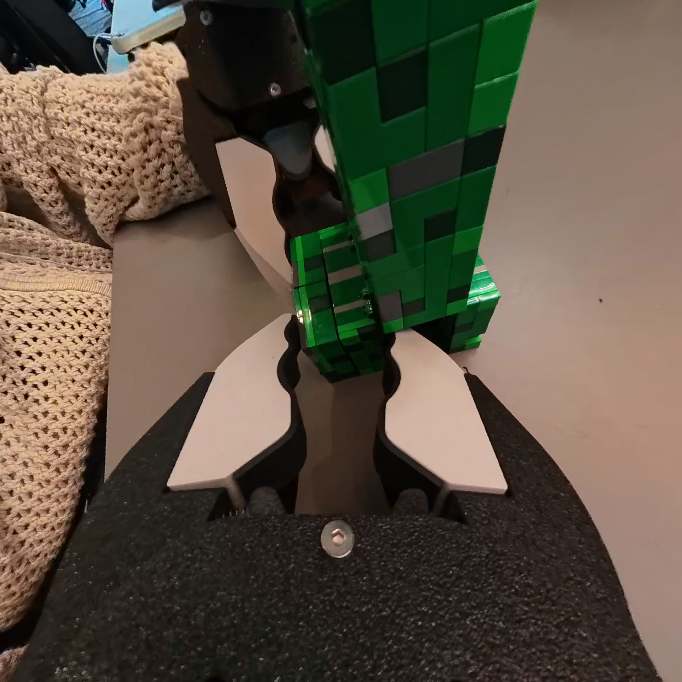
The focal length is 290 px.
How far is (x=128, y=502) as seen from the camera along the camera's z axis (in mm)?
58

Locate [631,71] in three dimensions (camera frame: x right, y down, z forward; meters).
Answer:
(0.208, -0.193, 0.205)

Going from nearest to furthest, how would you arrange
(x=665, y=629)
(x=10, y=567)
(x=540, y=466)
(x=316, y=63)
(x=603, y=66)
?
1. (x=316, y=63)
2. (x=540, y=466)
3. (x=665, y=629)
4. (x=10, y=567)
5. (x=603, y=66)

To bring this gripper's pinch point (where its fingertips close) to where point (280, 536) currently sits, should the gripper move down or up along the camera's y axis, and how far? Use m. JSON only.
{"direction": "down", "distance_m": 0.043}

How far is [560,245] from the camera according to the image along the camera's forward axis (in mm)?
164

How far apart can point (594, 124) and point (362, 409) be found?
24.7 cm

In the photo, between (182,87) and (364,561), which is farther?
(182,87)

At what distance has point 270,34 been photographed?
134mm

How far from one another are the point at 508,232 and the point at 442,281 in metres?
0.117

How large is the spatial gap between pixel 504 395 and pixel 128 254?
1.058ft

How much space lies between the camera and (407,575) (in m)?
0.045

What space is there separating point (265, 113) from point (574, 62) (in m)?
0.256

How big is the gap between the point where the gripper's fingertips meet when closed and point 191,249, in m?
0.179

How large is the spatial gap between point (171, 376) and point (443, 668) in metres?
0.203

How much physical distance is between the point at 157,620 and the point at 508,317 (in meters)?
0.170

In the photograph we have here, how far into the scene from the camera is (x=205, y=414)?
0.253ft

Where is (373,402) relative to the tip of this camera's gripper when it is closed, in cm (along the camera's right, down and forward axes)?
(1.7, 4.3, 1.0)

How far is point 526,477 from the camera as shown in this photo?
0.207ft

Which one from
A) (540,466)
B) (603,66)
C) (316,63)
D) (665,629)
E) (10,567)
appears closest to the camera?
(316,63)

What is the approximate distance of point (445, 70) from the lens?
0.047 metres

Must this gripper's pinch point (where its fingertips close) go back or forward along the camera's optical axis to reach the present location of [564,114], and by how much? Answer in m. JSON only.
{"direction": "forward", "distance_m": 0.061}

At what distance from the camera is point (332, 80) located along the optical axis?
1.80 inches

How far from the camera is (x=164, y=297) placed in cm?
22.9

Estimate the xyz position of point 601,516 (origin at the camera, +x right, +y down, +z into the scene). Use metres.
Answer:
(0.102, 0.069, 0.112)

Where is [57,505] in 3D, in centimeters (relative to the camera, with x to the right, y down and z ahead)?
(-20.3, 11.7, 20.4)

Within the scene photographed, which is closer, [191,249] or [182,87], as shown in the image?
[182,87]

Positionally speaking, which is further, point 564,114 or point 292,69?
point 564,114
